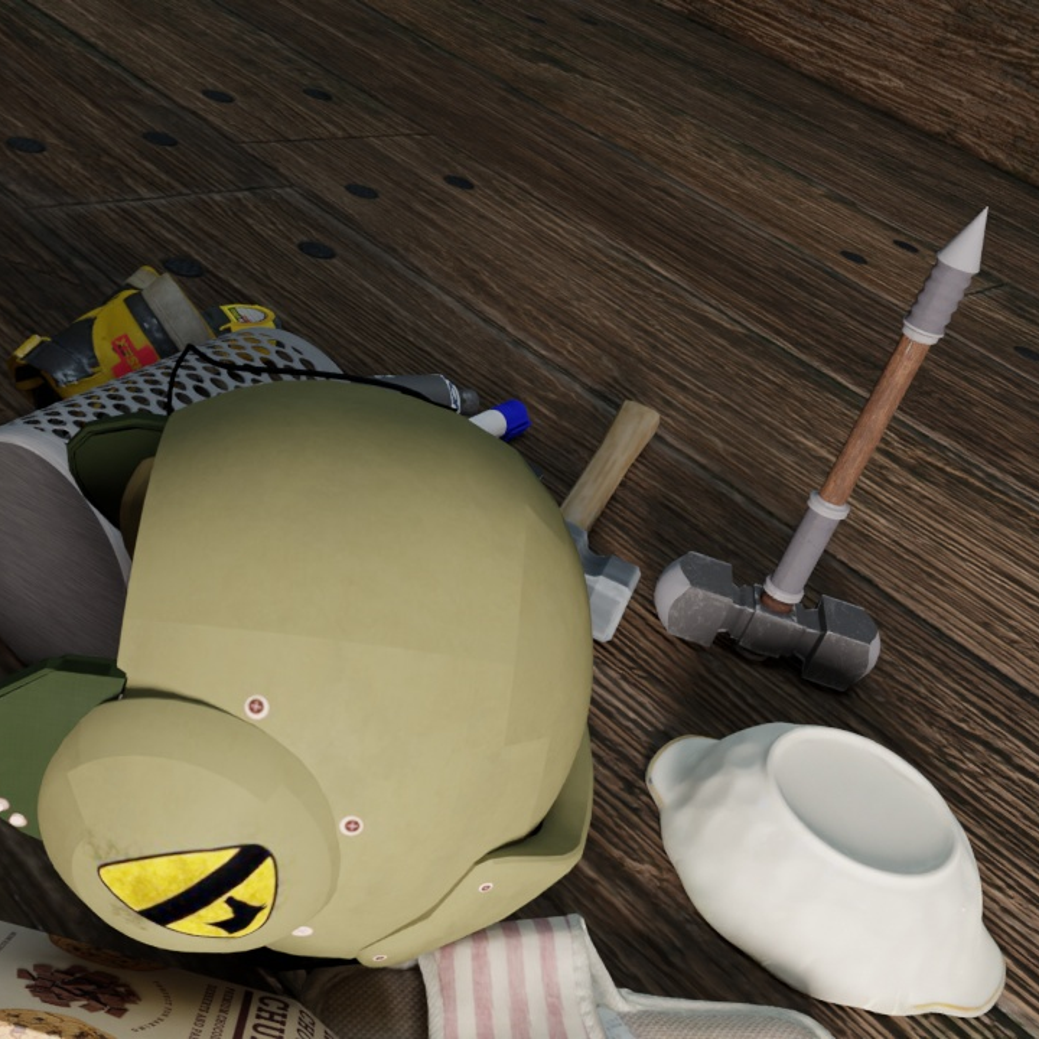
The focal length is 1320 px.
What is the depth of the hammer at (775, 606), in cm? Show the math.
Edge pixels: (987, 215), (653, 601)
Real size parallel to the image plane ≈ 31.4 cm
Size in the image = √((987 − 653)² + (601 − 215)²) = 510 px
Depth = focal length × real size ÷ size in the image = 1320 × 31.4 ÷ 510 = 81.3 cm
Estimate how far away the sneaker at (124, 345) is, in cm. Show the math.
Edge pixels: (9, 373), (188, 296)
Real size parallel to the image plane ≈ 13.2 cm
Size in the image = √((188 − 9)² + (373 − 296)²) = 195 px
Depth = focal length × real size ÷ size in the image = 1320 × 13.2 ÷ 195 = 89.4 cm
